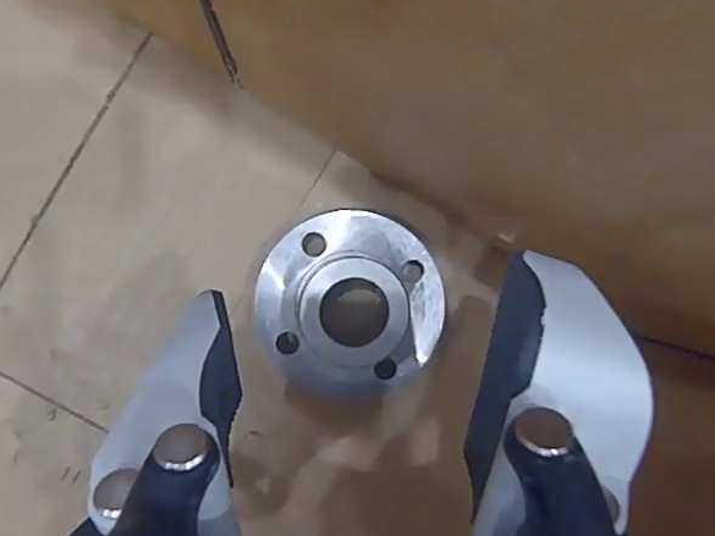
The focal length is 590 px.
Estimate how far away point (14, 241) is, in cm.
17.0
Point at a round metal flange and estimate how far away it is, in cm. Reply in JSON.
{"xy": [347, 318], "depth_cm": 16.7}
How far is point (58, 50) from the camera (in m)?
0.165
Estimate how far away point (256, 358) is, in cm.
18.2
